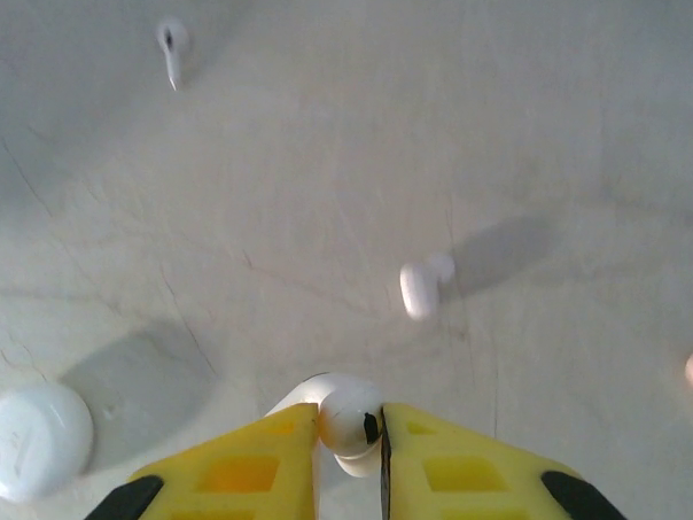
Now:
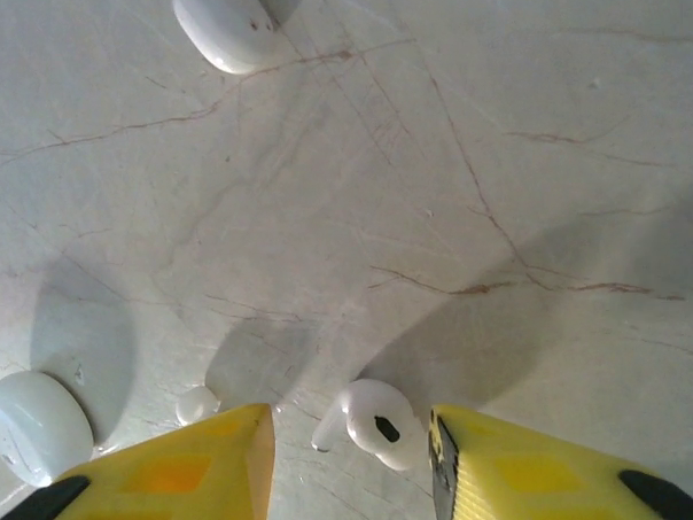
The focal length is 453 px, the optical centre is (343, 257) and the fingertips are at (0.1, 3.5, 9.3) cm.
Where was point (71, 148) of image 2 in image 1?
[254, 271]
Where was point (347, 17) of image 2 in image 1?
[470, 319]
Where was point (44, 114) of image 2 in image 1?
[248, 241]
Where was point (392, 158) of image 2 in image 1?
[460, 392]
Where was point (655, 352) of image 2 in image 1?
out of view
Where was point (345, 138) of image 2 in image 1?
[441, 370]
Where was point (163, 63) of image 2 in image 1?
[357, 275]
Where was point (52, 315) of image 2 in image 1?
[128, 355]
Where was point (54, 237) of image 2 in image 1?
[186, 307]
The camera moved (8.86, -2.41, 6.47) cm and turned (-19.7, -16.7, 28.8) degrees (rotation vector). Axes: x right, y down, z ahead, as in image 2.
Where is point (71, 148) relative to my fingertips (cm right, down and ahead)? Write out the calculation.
In image 1: (254, 271)
Lens distortion: small
Without the rotation = (254, 271) rotated by (19.7, 16.7, -28.8) degrees = (361, 127)
Disparity in x = 361 - 71 = 290 px
Pixels from centre = 361 - 343 = 18 px
Depth = (focal length * move right - pixels from centre * move ahead) / disparity = (453 * 8.86 - 18 * 6.47) / 290 = (4013.58 - 116.46) / 290 = 3897.12 / 290 = 13.4 cm
Right of the camera = (x - centre x) * depth / focal length = (71 - 343) * 13.4 / 453 = -8.0 cm
Down from the camera = (y - centre y) * depth / focal length = (148 - 257) * 13.4 / 453 = -3.2 cm
Offset = (right, down, depth) - fingertips = (-8.0, -3.2, 13.4) - (0.1, 3.5, 9.3) = (-8.1, -6.7, 4.1) cm
Between the fingers? no
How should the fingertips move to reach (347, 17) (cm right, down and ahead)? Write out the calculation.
In image 1: (470, 319)
Lens distortion: small
Without the rotation = (470, 319) rotated by (19.7, 16.7, -28.8) degrees = (609, 44)
Disparity in x = 609 - 347 = 262 px
Pixels from centre = 609 - 343 = 266 px
Depth = (focal length * move right - pixels from centre * move ahead) / disparity = (453 * 8.86 - 266 * 6.47) / 262 = (4013.58 - 1721.02) / 262 = 2292.56 / 262 = 8.8 cm
Right of the camera = (x - centre x) * depth / focal length = (347 - 343) * 8.8 / 453 = 0.1 cm
Down from the camera = (y - centre y) * depth / focal length = (17 - 257) * 8.8 / 453 = -4.7 cm
Offset = (right, down, depth) - fingertips = (0.1, -4.7, 8.8) - (0.1, 3.5, 9.3) = (0.0, -8.2, -0.5) cm
Between the fingers? no
